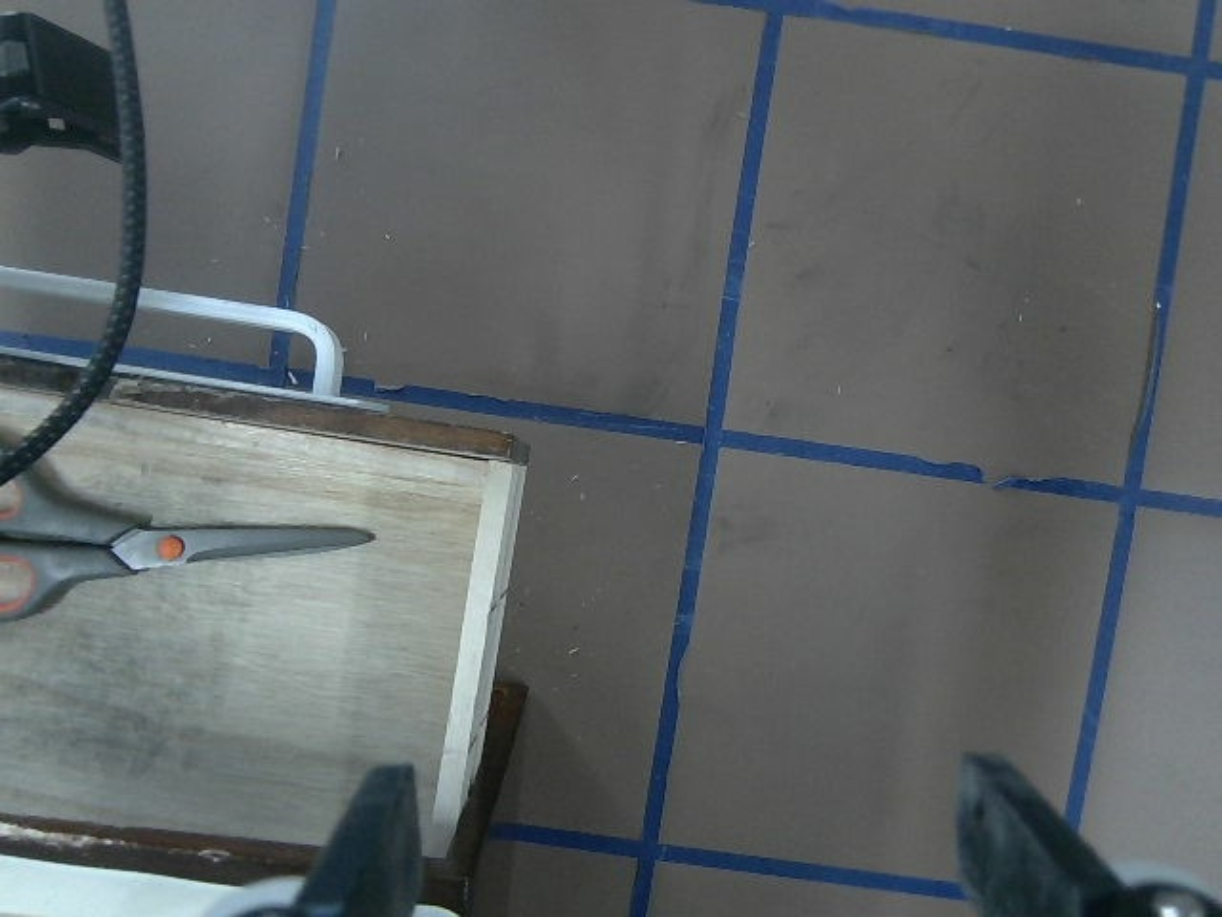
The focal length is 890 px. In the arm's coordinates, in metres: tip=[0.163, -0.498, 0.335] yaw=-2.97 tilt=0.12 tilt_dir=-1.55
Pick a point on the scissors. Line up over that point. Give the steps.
Scissors: pixel (62, 543)
Where the gripper would land: (632, 572)
Offset right in the picture ~ -0.238 m
Offset up in the picture ~ 0.034 m
Picture right, in the arm's axes = (cos(yaw), sin(yaw)) = (cos(-2.97), sin(-2.97)) = (-0.985, -0.171)
Picture up, in the arm's axes = (-sin(yaw), cos(yaw)) = (0.171, -0.985)
Move = offset right * picture right + offset up * picture up = -0.238 * (-0.985, -0.171) + 0.034 * (0.171, -0.985) = (0.240, 0.007) m
New position = tip + move = (0.163, -0.498) + (0.240, 0.007) = (0.403, -0.491) m
Length of the move = sqrt(0.240**2 + 0.007**2) = 0.240 m
Already lined up (within 0.02 m)? 0.240 >= 0.02, so no
